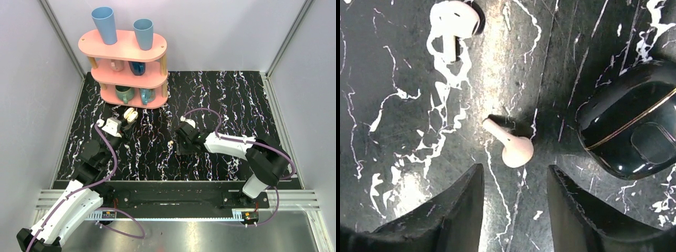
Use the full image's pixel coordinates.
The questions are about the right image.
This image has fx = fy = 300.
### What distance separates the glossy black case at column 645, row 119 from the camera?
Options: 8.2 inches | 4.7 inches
4.7 inches

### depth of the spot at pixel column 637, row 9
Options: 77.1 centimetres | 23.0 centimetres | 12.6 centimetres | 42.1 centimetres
12.6 centimetres

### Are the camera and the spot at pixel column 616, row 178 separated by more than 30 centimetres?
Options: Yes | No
No

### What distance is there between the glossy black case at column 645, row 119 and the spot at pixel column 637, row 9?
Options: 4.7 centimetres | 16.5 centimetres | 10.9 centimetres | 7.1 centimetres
4.7 centimetres

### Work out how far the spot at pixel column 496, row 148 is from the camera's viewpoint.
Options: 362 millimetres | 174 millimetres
174 millimetres

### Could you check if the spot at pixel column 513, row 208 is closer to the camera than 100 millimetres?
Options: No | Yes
No

